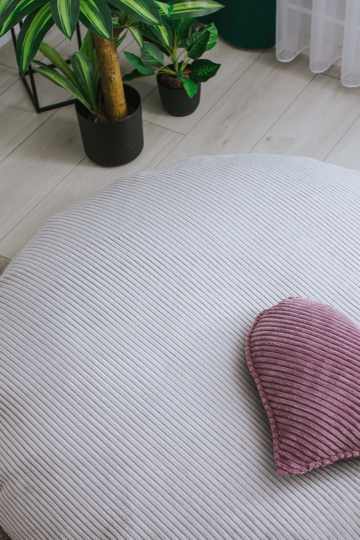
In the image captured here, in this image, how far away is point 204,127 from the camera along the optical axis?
2543 mm

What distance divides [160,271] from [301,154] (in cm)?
88

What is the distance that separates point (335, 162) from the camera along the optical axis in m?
2.40

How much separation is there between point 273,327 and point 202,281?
0.22 meters

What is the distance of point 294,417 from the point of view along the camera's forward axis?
1.41 meters

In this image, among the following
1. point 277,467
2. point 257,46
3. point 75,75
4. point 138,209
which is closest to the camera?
point 277,467

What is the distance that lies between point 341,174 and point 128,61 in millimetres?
1133

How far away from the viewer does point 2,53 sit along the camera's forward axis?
2824 mm

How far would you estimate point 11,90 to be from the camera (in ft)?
8.88

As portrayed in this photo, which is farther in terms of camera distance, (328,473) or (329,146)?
(329,146)

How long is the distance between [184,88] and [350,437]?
1377mm

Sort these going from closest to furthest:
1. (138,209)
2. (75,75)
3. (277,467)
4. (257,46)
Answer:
(277,467) → (138,209) → (75,75) → (257,46)

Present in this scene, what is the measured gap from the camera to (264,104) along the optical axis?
8.51ft

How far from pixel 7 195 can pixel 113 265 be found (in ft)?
2.49

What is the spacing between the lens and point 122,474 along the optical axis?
146 centimetres

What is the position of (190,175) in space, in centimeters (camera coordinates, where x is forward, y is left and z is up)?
(196, -2, 22)

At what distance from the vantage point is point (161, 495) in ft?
4.71

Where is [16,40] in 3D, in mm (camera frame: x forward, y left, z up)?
(2130, 401, 562)

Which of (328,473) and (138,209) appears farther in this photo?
(138,209)

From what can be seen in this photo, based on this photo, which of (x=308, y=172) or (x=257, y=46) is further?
(x=257, y=46)

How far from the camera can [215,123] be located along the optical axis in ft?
8.38

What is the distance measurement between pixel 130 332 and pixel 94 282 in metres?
0.16

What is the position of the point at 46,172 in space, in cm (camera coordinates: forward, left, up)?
(245, 38, 28)
